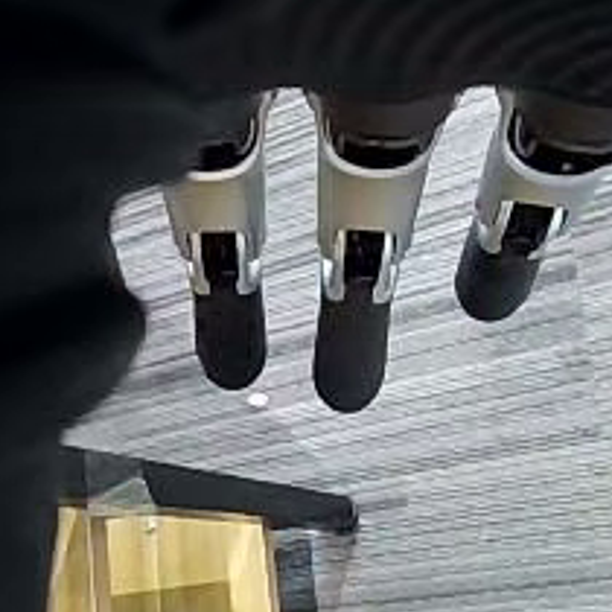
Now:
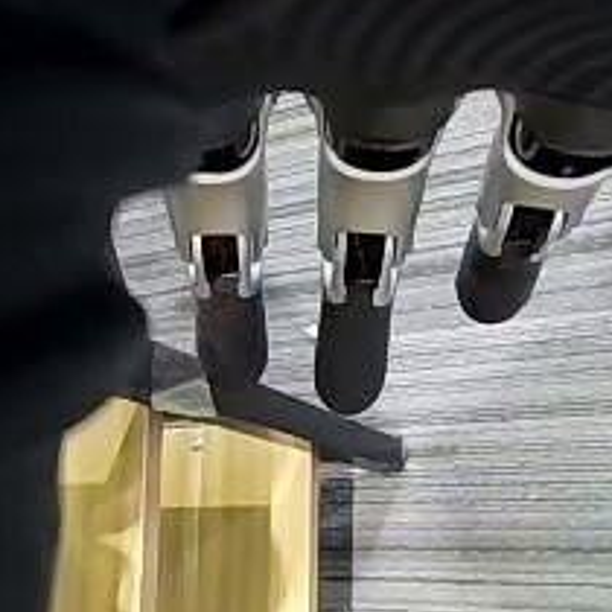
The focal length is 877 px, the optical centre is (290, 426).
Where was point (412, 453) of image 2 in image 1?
[363, 509]
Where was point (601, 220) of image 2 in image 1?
hidden
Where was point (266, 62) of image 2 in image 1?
on the gripper
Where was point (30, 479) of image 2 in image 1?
on the gripper
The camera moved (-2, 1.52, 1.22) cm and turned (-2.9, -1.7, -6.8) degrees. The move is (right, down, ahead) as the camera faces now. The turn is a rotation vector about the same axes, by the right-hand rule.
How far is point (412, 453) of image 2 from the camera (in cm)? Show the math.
Match in image 1: (363, 509)
Lens distortion: small
With the camera's turn undone = (363, 509) rotated by (2.9, 1.7, 6.8) degrees = (381, 474)
Shift in x = 381 - 412 = -31 px
Pixels from centre = 381 - 290 = 91 px
Depth = (focal length * move right - pixels from centre * move ahead) / shift = (877 * (-2) - 91 * 1.22) / (-31) = (-1754 - 111.02) / (-31) = -1865.02 / (-31) = 60.2 cm
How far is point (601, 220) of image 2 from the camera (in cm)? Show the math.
Match in image 1: hidden, so can't triangulate
Depth ~ 56.8 cm
